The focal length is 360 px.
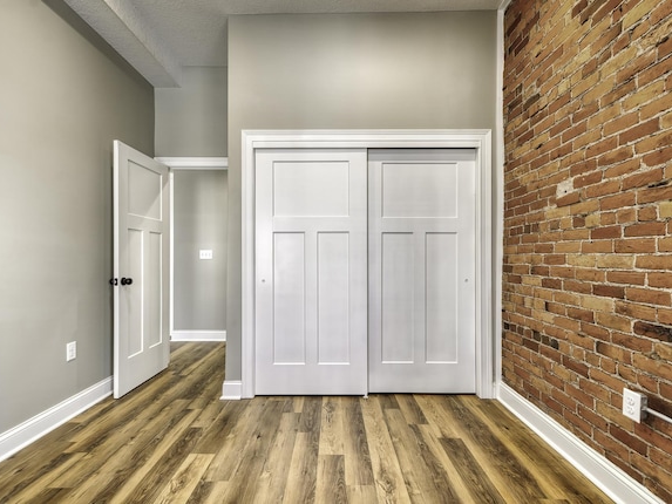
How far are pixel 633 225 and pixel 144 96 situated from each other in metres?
3.61

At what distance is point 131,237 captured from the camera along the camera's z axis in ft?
9.17

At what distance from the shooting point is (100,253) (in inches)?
105

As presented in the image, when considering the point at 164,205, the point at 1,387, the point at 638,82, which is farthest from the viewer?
the point at 164,205

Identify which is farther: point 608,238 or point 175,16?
point 175,16

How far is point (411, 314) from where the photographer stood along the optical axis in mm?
2676

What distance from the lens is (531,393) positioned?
2191 millimetres

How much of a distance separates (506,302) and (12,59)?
329 centimetres

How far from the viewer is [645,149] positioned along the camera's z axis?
4.68 feet

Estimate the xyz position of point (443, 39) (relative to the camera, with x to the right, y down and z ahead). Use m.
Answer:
(0.77, -1.53, 2.62)

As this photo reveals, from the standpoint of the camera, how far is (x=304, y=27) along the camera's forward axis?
262 centimetres

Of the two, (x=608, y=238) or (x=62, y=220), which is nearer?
(x=608, y=238)

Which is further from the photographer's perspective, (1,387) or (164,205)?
(164,205)

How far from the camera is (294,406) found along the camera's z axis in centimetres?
248

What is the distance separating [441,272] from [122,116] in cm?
279

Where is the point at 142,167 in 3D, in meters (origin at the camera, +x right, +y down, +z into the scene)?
(-1.57, -0.69, 2.93)

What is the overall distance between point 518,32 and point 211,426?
3.16m

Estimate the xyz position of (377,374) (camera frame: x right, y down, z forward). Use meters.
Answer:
(0.30, 0.90, 2.68)

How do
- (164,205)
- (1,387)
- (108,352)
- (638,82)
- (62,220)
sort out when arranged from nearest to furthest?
1. (638,82)
2. (1,387)
3. (62,220)
4. (108,352)
5. (164,205)

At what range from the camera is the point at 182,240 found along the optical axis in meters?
4.44

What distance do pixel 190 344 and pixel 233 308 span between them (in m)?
1.95

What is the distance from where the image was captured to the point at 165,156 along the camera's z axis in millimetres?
3345

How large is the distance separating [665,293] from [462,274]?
1354 millimetres
